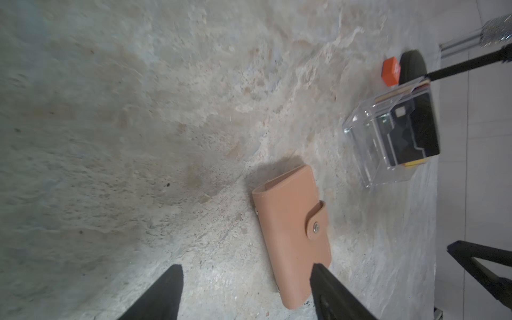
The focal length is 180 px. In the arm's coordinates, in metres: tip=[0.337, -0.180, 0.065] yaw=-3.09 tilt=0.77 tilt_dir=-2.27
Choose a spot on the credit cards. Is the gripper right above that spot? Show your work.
Credit cards: pixel (415, 132)
Going straight down, the gripper lands at: (210, 244)
Gap right in the image ≈ 0.259 m
Gap up in the image ≈ 0.104 m
Image right, in the arm's axes = (cos(yaw), sin(yaw)) = (cos(-3.09), sin(-3.09)) = (-0.999, -0.052)
Image up, in the arm's axes = (-sin(yaw), cos(yaw)) = (0.052, -0.999)
Move = gap right * image right + gap up * image up = 0.259 * (-0.999, -0.052) + 0.104 * (0.052, -0.999) = (-0.253, -0.117) m
Target = tip + move = (0.337, -0.180) + (-0.253, -0.117) = (0.084, -0.297) m
Distance to move = sqrt((-0.253)^2 + (-0.117)^2) = 0.279 m
Lined up (within 0.02 m)? 0.279 >= 0.02, so no
